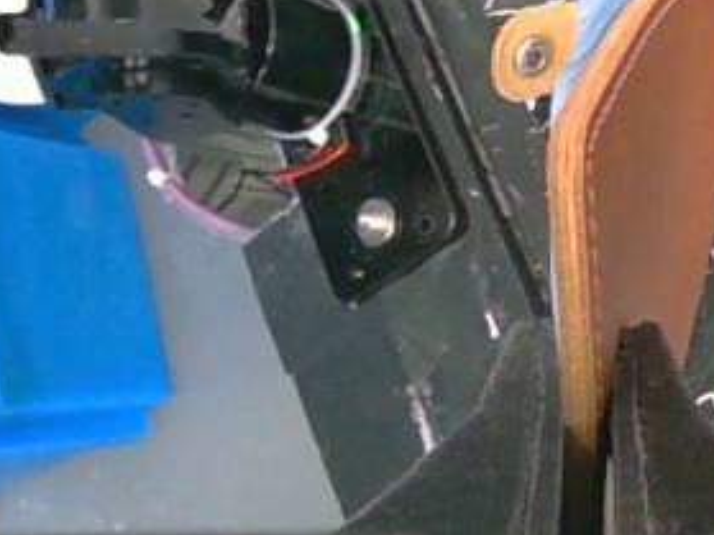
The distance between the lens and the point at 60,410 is 50.4 centimetres.
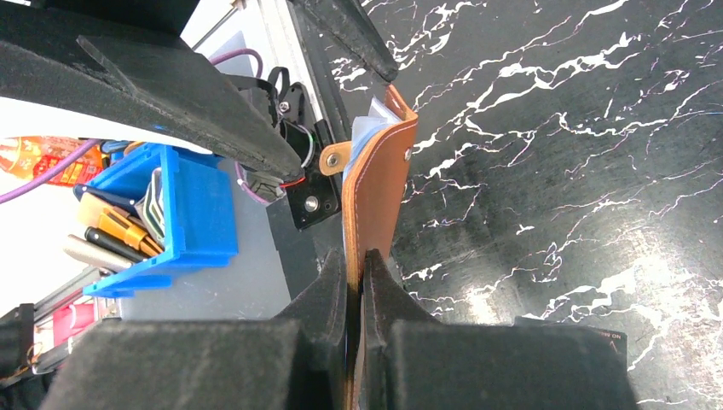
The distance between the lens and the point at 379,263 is 12.3 centimetres.
